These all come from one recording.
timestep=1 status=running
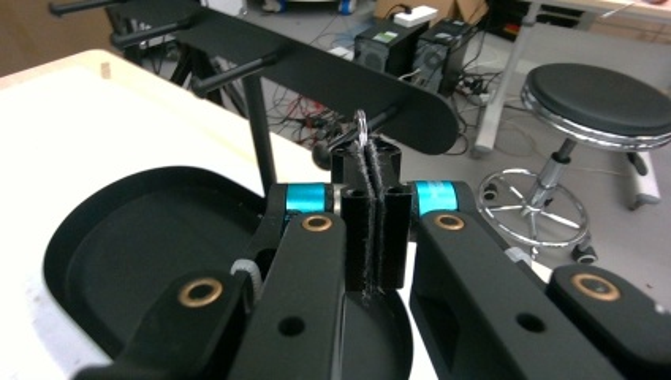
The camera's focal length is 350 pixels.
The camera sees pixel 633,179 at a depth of 1.247 m.
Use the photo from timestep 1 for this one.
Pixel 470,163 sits 1.369 m from the camera.
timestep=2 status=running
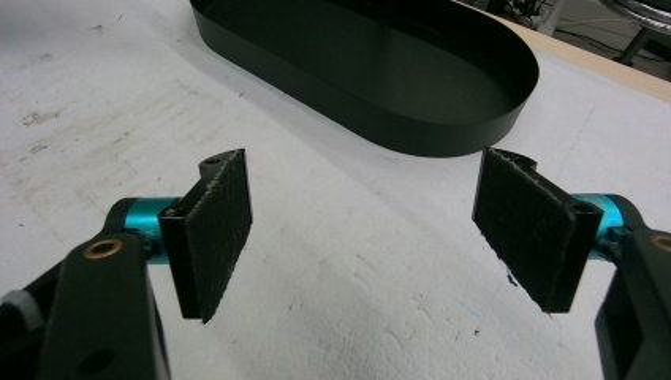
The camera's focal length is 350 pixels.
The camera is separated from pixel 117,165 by 0.208 m.
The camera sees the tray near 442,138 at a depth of 0.208 m.
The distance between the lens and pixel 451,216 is 0.196 m.
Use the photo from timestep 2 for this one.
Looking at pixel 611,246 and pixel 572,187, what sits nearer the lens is pixel 611,246.
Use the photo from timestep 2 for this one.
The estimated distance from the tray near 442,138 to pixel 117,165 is 0.197 m.
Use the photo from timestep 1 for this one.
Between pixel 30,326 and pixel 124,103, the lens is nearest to pixel 30,326.
